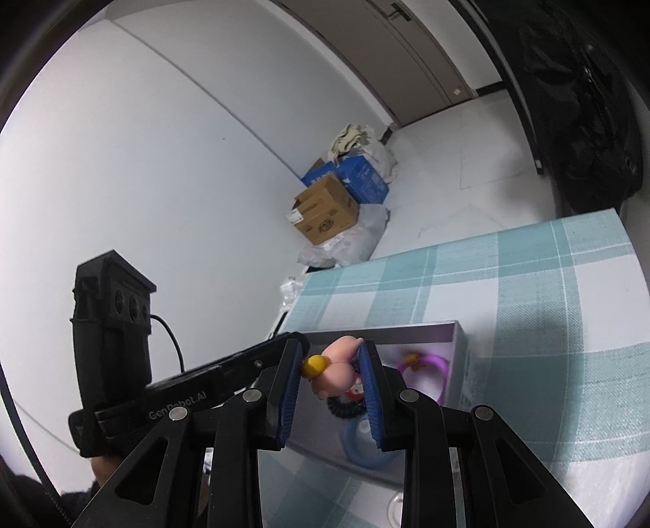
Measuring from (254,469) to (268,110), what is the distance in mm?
1561

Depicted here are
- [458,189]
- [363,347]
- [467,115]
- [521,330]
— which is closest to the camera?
[363,347]

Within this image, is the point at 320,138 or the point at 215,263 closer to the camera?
the point at 215,263

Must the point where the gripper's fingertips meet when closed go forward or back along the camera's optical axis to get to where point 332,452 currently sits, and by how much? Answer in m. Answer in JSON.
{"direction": "forward", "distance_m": 0.051}

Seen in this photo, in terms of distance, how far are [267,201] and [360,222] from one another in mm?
453

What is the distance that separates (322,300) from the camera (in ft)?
1.13

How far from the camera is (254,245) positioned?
1.08 meters

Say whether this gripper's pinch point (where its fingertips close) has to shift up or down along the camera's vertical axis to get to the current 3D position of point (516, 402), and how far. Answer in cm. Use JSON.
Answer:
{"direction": "down", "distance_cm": 4.1}

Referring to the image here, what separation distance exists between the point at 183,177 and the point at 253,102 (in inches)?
25.44

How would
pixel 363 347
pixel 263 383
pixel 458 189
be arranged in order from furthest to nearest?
1. pixel 458 189
2. pixel 363 347
3. pixel 263 383

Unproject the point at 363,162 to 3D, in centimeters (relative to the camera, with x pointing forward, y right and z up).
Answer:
(121.6, 17.3, 63.4)

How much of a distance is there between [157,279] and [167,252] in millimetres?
112

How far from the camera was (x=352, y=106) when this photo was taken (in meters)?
1.71

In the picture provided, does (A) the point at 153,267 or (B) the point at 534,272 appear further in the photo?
(A) the point at 153,267

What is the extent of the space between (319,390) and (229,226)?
1040 millimetres

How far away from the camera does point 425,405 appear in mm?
70

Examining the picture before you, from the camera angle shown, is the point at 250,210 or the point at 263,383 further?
the point at 250,210

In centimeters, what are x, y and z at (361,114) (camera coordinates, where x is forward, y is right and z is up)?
(177.6, 25.6, 142.8)

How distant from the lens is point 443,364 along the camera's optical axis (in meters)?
0.15

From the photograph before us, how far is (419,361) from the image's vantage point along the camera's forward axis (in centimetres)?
16.9

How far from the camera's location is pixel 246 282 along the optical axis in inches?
41.12

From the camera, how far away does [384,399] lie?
77mm

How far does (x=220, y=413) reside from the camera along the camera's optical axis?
0.07m

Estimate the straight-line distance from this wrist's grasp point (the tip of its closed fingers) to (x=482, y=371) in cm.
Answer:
11.2

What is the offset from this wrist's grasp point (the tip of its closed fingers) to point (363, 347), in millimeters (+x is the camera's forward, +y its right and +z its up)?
(-17, 14, 7)

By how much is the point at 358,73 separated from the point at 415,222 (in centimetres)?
175.2

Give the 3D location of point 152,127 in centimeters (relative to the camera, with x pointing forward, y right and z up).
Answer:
(72.8, -78.5, 67.8)
